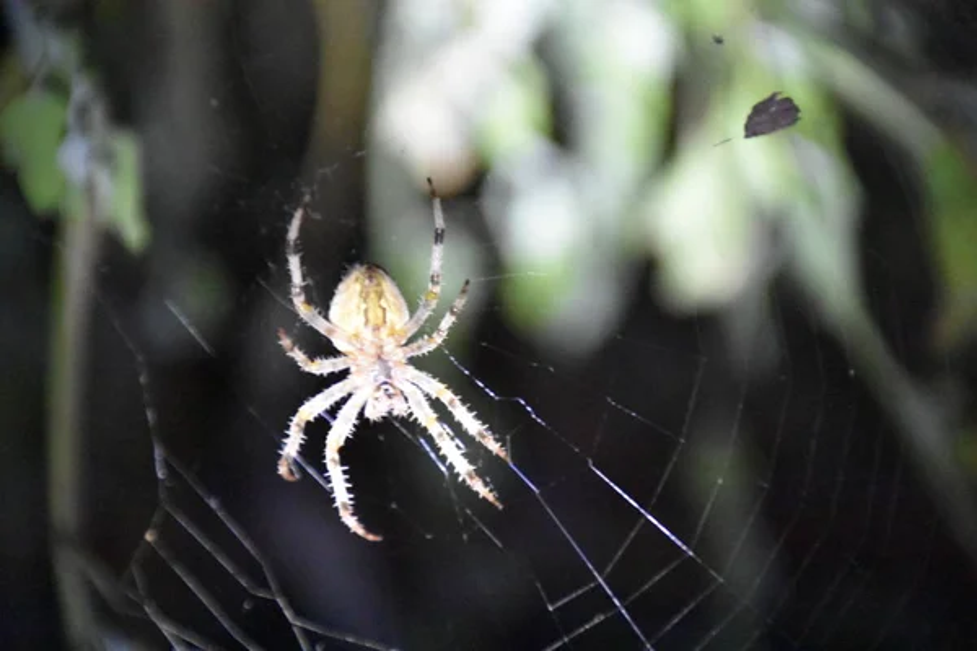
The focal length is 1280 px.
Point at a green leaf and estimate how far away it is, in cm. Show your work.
Pixel: (127, 192)
Opposite edges: (122, 131), (134, 251)
Span in the image = sqrt((134 - 122)^2 + (251 - 131)^2) = 121 px
Actual span: about 2.2 cm
Depth = focal length * actual span / span in the image = 1280 * 2.2 / 121 = 23.3 cm
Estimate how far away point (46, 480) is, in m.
0.243
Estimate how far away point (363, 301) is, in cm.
23.8
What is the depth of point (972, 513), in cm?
28.4
